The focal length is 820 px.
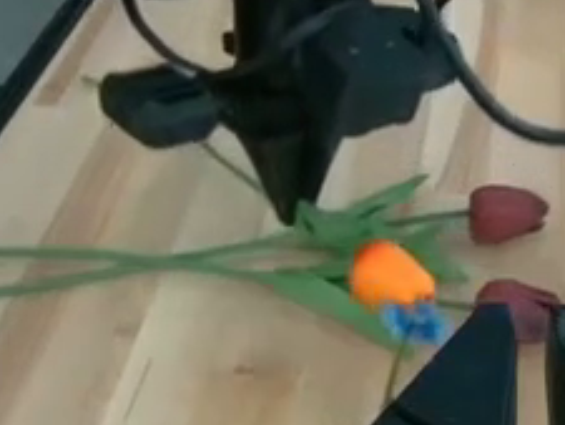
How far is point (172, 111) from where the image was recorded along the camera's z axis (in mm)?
370

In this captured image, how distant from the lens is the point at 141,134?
0.369 meters

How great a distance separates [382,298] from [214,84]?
13.5 centimetres

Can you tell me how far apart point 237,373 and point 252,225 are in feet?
0.332

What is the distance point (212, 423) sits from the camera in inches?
16.54

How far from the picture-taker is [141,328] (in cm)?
46.4

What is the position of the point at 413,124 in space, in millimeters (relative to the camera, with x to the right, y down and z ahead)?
(89, -60, 551)

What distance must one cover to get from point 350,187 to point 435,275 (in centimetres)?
8.8

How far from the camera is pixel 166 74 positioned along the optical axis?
0.388 m

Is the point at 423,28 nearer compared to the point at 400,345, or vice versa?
the point at 423,28

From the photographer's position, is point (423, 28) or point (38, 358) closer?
point (423, 28)

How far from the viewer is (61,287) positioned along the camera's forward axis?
0.489m

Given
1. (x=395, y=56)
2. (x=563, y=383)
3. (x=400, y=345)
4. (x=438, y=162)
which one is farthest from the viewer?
(x=438, y=162)

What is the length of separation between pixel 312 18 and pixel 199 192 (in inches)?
7.25

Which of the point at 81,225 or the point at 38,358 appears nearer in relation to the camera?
the point at 38,358

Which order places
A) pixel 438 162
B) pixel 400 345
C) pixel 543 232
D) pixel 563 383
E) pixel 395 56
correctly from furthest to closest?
1. pixel 438 162
2. pixel 543 232
3. pixel 400 345
4. pixel 395 56
5. pixel 563 383

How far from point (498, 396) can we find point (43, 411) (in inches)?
15.52

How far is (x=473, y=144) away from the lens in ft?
1.746

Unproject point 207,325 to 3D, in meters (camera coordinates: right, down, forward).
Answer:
(-0.038, 0.061, 0.460)

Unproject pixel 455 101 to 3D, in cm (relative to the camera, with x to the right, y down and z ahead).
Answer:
(12.2, -7.8, 56.3)

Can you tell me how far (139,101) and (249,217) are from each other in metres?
0.154

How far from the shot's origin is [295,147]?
0.411m

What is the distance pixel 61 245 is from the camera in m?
0.511
